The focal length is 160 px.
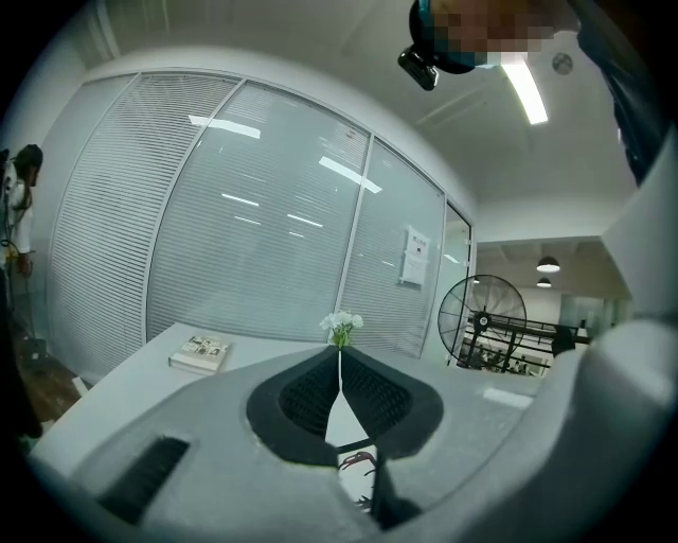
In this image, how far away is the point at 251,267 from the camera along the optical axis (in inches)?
30.40

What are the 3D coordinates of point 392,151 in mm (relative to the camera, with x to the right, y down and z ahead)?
(471, -1050, 1191)

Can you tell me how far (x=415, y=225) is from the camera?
131.9 centimetres

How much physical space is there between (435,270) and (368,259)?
0.875m

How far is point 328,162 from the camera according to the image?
0.937 m

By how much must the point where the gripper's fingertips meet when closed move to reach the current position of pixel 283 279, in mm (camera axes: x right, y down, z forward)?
(-315, 2, 737)

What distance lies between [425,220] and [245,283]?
61.07 inches

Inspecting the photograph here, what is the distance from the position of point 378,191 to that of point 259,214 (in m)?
0.858

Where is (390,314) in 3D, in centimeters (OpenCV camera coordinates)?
(40.3, 35.8, 120.6)

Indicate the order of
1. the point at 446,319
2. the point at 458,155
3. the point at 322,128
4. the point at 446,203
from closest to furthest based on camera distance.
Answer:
the point at 322,128 < the point at 446,319 < the point at 446,203 < the point at 458,155

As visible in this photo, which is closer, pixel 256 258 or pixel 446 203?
pixel 256 258

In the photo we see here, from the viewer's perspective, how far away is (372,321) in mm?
1127

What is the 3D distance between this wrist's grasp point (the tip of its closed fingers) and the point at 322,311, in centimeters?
87.2

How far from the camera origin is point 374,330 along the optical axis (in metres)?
1.140

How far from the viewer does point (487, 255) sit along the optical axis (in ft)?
7.315

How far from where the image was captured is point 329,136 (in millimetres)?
933

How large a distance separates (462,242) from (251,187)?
8.046 feet

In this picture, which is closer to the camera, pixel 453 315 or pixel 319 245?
pixel 319 245

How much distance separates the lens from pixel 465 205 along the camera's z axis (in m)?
1.841

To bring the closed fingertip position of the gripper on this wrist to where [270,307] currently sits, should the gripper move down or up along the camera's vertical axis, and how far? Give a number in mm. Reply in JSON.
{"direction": "down", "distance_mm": 153}

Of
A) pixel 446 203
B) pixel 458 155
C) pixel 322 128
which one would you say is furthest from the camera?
pixel 458 155

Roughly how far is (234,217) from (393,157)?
1.335 metres

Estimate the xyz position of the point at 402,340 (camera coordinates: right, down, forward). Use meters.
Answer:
(0.552, 0.633, 1.288)

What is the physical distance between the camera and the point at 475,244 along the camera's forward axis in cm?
200.4

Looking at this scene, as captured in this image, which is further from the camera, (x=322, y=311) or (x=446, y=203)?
(x=446, y=203)

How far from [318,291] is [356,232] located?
1.493 ft

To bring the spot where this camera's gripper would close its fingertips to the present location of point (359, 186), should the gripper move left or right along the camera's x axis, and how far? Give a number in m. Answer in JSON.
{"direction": "right", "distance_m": 0.134}
